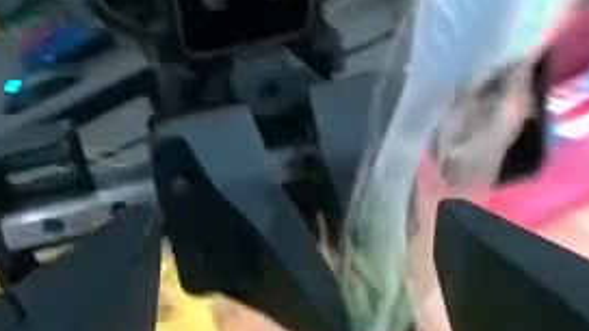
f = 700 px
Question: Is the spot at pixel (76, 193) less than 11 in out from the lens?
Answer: yes

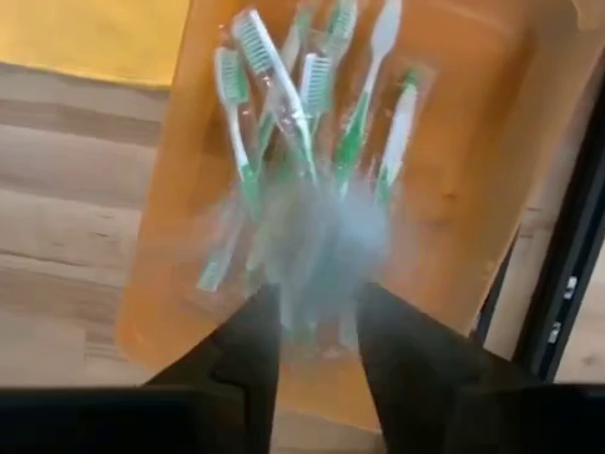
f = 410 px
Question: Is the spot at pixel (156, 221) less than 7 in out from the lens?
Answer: no

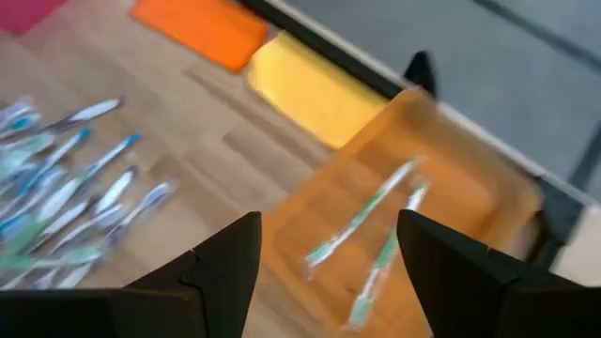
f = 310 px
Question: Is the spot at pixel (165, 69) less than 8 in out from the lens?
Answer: no

